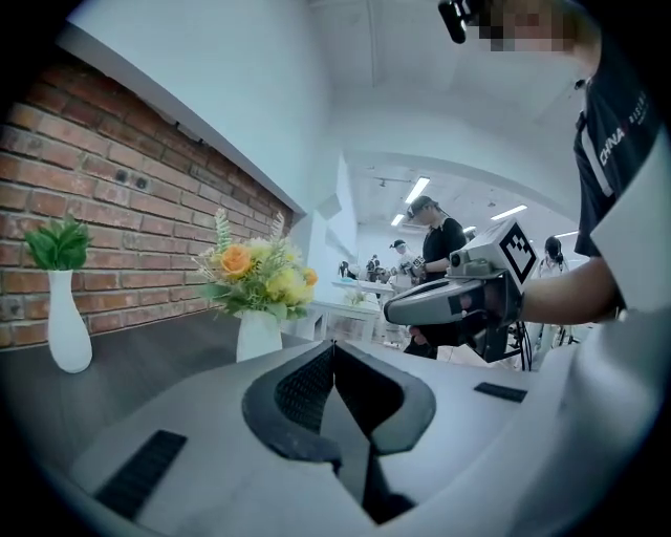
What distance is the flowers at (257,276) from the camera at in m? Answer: 0.185 m
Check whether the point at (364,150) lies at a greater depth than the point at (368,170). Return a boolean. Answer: false
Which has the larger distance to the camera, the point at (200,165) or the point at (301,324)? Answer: the point at (301,324)
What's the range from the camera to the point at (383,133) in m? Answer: 1.251 m
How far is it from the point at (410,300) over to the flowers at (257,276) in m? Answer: 0.177 m
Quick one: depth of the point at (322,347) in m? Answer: 0.097 m
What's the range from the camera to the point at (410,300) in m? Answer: 0.148 m
